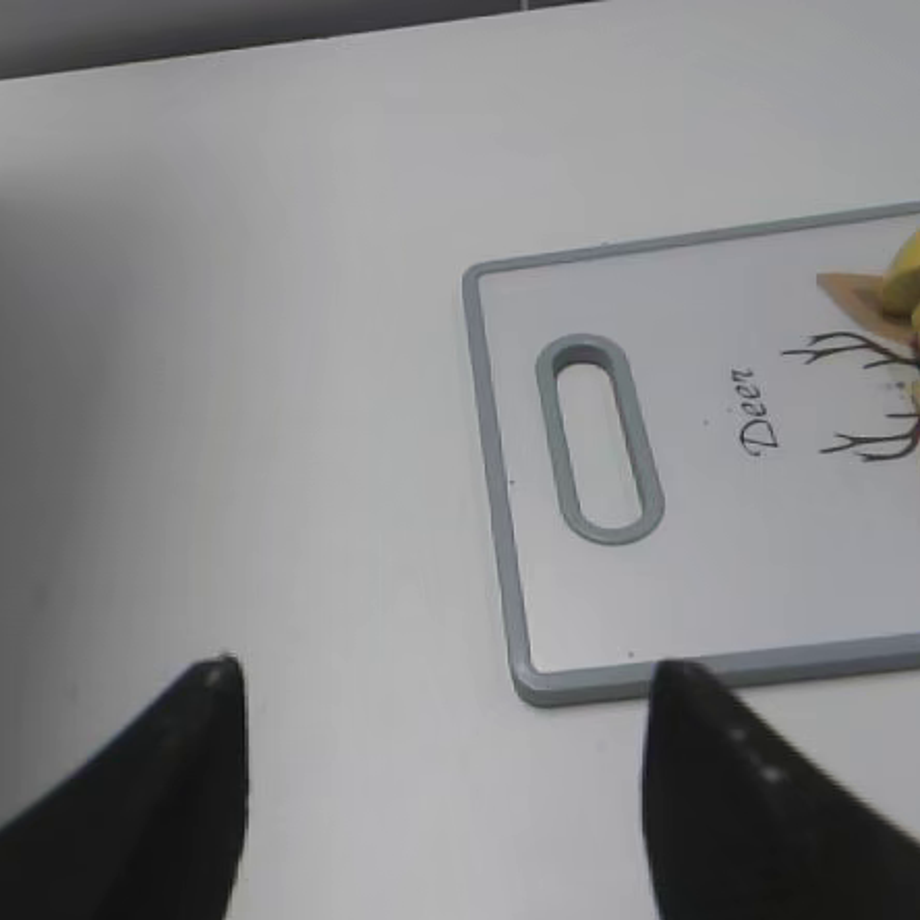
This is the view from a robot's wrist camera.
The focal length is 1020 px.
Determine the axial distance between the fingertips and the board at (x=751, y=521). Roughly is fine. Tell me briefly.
I'd say 25 centimeters.
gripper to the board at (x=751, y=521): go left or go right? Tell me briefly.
Right, that's it.
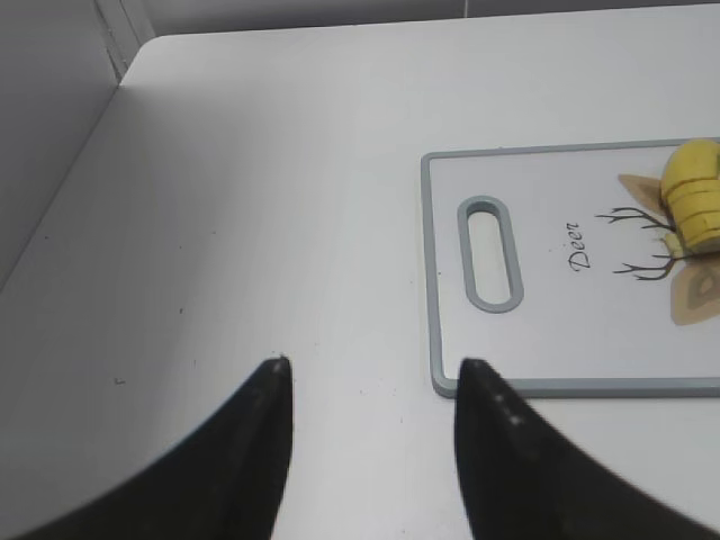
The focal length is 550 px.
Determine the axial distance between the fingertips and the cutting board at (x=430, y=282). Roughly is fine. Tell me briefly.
I'd say 27 centimeters.
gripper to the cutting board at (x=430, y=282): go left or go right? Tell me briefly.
Right, that's it.
